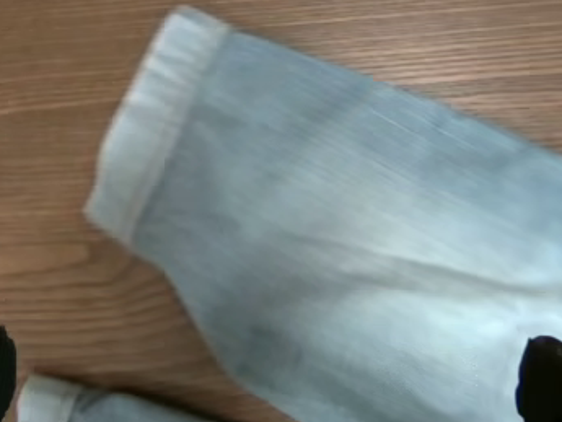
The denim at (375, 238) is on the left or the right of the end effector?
Right, no doubt.

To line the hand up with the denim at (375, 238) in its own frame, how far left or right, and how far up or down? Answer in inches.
In the gripper's frame, pointing the fingers straight at the denim at (375, 238) calls for a shift of 3 inches to the right and 5 inches down.

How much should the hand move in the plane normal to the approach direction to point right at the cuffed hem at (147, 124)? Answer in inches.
The alignment correction needed for the cuffed hem at (147, 124) in gripper coordinates is 3 inches to the left and 2 inches down.

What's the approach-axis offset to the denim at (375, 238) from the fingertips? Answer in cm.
The denim at (375, 238): 21 centimeters.

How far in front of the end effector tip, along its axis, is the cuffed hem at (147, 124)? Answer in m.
It's 0.24 meters.

